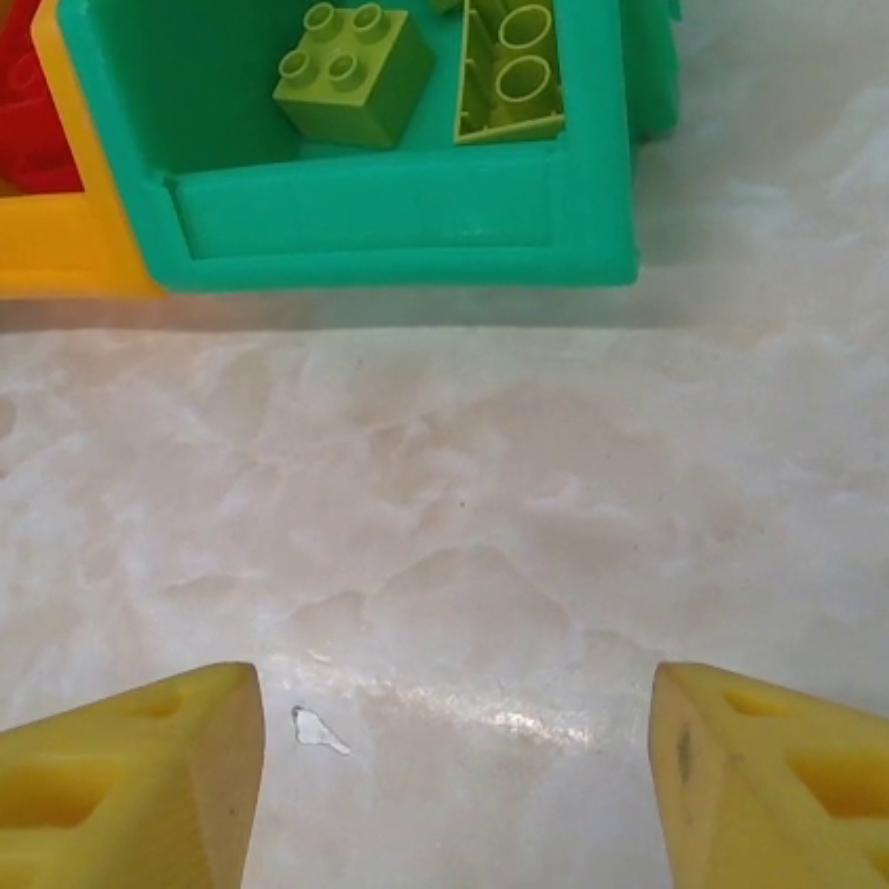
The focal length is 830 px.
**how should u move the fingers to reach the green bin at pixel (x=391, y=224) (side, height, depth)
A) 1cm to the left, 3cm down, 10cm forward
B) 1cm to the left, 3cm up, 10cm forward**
B)

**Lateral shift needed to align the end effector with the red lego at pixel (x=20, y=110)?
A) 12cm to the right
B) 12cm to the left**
B)

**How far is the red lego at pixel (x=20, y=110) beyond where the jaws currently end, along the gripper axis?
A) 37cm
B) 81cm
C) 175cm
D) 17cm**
D)

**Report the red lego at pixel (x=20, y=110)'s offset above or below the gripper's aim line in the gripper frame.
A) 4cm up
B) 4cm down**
A)

